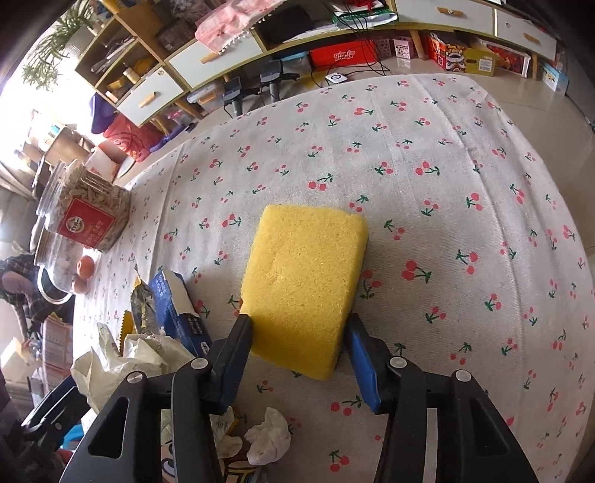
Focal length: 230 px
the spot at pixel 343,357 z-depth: 12 cm.
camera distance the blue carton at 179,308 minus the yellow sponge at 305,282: 4 cm.
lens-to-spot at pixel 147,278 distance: 20 cm.
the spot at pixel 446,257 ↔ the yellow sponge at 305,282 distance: 9 cm.
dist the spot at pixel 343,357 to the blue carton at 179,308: 12 cm.
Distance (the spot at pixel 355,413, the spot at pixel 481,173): 18 cm.
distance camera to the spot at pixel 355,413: 11 cm.
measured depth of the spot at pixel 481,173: 12 cm.
